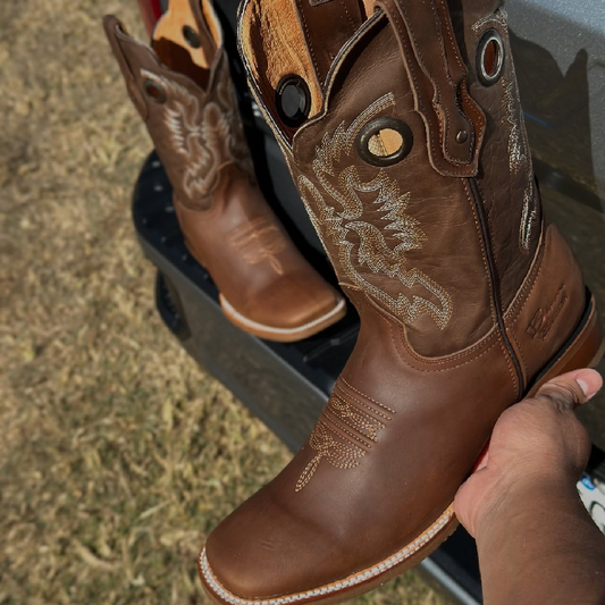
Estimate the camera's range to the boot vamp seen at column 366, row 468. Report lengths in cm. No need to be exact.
73
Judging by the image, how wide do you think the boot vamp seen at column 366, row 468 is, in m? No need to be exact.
0.10
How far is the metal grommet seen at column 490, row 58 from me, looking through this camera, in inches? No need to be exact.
25
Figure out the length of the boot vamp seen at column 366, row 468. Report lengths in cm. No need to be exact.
23
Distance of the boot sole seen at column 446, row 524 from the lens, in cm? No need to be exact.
75
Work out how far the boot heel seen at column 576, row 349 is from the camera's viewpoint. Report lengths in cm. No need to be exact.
75
